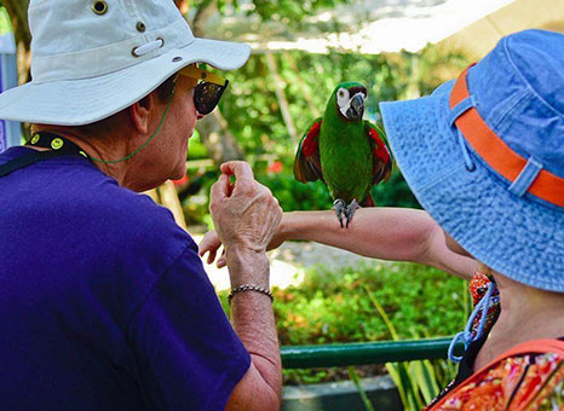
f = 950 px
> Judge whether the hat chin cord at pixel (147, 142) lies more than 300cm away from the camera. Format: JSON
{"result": false}
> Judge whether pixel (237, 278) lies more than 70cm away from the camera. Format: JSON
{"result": true}
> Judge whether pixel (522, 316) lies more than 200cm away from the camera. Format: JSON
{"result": false}
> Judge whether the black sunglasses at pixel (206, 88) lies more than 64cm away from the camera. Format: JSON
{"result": true}
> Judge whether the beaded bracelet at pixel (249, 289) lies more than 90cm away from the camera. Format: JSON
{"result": true}
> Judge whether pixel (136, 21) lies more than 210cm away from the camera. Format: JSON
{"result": false}
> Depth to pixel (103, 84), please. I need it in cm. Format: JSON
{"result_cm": 129}
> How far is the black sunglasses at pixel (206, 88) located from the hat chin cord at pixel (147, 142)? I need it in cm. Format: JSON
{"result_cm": 13}
